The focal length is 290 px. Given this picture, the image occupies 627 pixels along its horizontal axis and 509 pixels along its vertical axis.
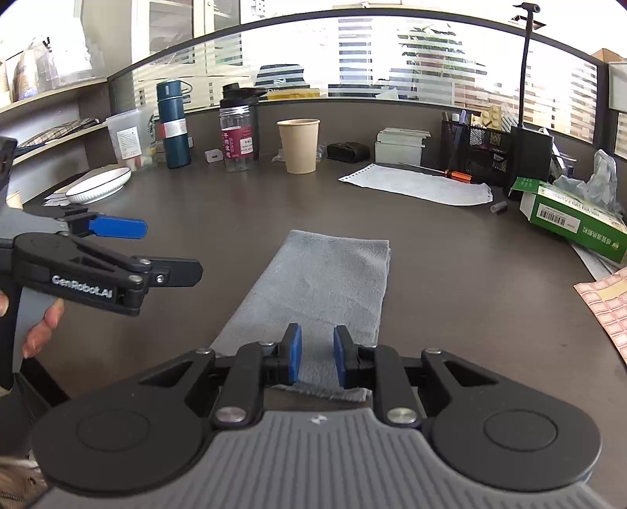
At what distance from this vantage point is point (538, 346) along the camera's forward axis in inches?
6.17

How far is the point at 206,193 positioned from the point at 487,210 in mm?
433

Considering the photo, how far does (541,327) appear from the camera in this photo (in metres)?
0.171

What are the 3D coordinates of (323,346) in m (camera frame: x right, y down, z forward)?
(0.005, 0.053, 0.175)

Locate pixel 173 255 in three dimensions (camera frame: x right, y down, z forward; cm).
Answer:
(-15.2, -0.6, 28.5)

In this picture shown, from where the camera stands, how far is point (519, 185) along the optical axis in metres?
0.314

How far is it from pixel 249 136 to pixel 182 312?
433 millimetres

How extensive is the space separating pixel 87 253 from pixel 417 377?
0.173 metres

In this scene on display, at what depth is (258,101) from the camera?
0.578 meters

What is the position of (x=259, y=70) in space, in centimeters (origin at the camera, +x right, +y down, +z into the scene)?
(-13.8, -46.2, 59.3)

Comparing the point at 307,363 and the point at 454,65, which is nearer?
the point at 307,363

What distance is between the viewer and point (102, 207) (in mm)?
458

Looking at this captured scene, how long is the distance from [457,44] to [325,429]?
676mm

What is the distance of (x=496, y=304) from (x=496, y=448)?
0.193 meters

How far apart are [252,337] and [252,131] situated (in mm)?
488

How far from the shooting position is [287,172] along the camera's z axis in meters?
0.520

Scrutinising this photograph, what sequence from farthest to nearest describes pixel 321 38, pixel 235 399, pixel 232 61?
pixel 232 61 > pixel 321 38 > pixel 235 399

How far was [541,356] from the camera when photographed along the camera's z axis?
149mm

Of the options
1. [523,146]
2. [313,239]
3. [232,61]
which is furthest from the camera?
[232,61]

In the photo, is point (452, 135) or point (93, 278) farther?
point (452, 135)

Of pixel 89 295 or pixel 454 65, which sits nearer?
pixel 89 295

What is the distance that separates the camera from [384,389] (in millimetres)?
66

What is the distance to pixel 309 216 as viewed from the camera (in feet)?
1.141
